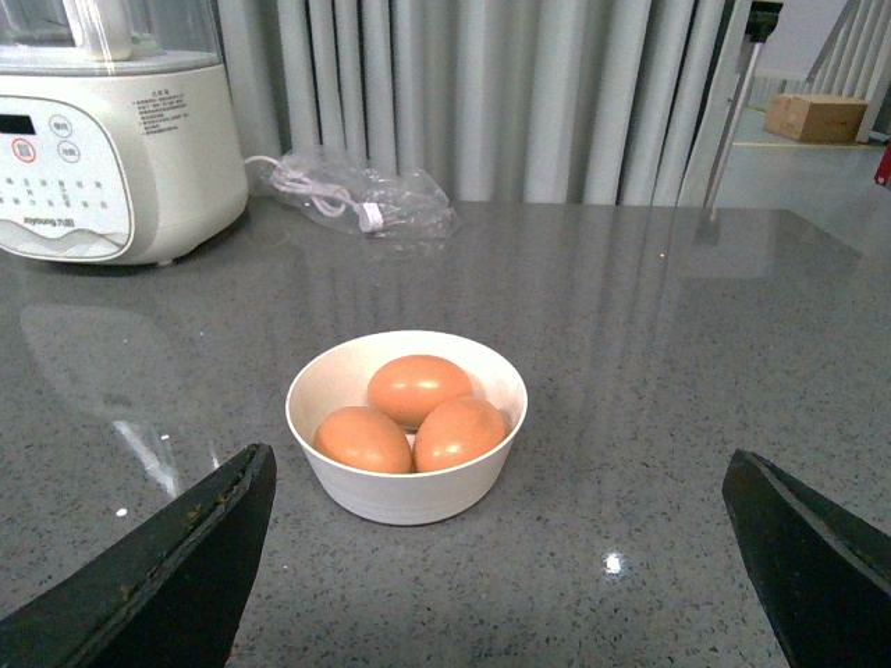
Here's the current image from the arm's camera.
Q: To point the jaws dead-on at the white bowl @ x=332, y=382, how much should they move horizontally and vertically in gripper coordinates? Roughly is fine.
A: left: 3 inches, down: 4 inches
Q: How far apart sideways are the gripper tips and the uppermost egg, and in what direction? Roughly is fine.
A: left: 1 inch
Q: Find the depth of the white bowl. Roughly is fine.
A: 12 inches
